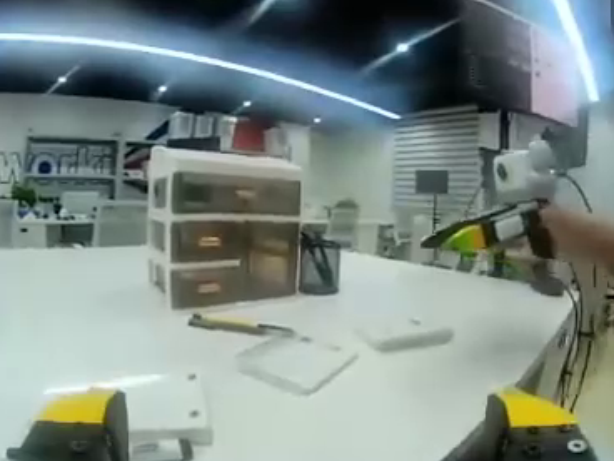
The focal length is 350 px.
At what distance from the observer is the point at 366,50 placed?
3.455 metres

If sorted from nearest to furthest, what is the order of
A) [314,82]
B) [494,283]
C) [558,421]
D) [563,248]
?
[558,421] → [563,248] → [494,283] → [314,82]

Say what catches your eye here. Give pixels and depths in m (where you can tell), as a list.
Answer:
- yellow-and-black pen [239,326]: 0.443 m
- clear flat case [297,361]
- small white box [164,411]: 0.216 m
- black mesh pen cup [321,263]
- white eraser-like block [409,336]: 0.413 m

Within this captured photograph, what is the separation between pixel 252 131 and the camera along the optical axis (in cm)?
572.9

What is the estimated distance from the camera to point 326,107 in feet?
18.247

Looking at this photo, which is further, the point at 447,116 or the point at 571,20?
the point at 447,116

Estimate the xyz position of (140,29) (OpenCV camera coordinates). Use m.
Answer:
(-1.685, -2.041, 2.857)

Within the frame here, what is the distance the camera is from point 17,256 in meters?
0.745

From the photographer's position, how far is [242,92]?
16.317 ft

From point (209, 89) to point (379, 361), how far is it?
520.9cm

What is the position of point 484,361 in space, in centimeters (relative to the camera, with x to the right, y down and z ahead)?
(20.9, 15.4, 35.6)

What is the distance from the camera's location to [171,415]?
0.697 feet

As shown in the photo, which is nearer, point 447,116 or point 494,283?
point 494,283

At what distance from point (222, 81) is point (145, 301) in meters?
4.681

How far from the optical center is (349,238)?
14.099 ft

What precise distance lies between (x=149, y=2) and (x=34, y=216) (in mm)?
2100

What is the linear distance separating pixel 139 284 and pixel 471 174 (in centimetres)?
457.6

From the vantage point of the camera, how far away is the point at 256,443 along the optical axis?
8.48 inches
